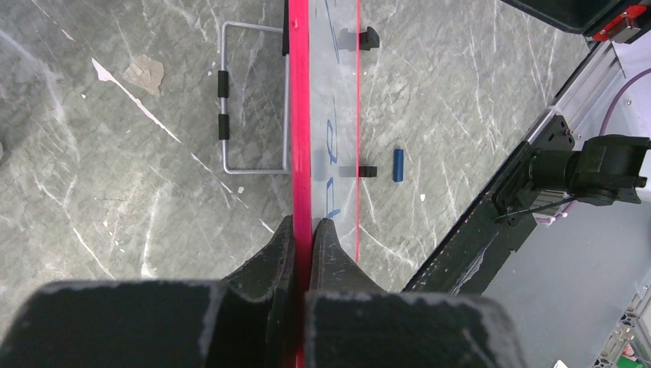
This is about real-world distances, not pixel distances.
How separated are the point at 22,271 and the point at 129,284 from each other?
0.35m

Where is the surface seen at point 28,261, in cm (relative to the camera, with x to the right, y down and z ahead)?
(-25.6, 6.6, 28.4)

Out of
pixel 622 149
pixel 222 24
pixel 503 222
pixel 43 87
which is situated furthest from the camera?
pixel 503 222

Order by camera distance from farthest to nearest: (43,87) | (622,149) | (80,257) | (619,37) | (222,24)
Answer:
(622,149) → (222,24) → (80,257) → (43,87) → (619,37)

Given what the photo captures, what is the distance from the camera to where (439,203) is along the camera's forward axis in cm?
46.6

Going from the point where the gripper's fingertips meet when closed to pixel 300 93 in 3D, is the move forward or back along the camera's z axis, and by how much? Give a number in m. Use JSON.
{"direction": "back", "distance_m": 0.042}

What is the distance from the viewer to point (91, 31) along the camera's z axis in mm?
286

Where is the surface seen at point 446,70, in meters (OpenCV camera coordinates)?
(0.165, -0.158, 0.448)

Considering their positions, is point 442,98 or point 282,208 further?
point 442,98

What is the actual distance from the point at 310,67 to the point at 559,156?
50.5cm

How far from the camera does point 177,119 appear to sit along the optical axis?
0.32 meters

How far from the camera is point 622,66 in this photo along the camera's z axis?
2.003ft

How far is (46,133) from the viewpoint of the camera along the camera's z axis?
0.28 meters

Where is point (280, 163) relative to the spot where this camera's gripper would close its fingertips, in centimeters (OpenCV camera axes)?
(-4.2, -4.2, 21.7)

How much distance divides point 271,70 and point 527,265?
517 mm

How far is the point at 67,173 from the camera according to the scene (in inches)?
11.39

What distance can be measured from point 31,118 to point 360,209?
0.33m

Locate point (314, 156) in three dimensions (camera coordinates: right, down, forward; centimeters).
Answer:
(-0.4, -1.1, 12.7)

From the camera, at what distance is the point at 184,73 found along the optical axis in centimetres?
31.9

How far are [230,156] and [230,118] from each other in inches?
1.52

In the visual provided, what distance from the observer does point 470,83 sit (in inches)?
18.46

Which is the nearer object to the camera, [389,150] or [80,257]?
[80,257]

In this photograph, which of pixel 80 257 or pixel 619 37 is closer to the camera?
pixel 619 37

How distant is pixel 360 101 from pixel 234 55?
15.1cm

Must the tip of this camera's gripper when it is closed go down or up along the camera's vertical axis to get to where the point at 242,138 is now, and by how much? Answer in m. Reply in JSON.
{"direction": "up", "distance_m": 0.067}

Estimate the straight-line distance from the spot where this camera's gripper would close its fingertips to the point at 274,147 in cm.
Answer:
22.5

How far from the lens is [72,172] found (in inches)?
11.44
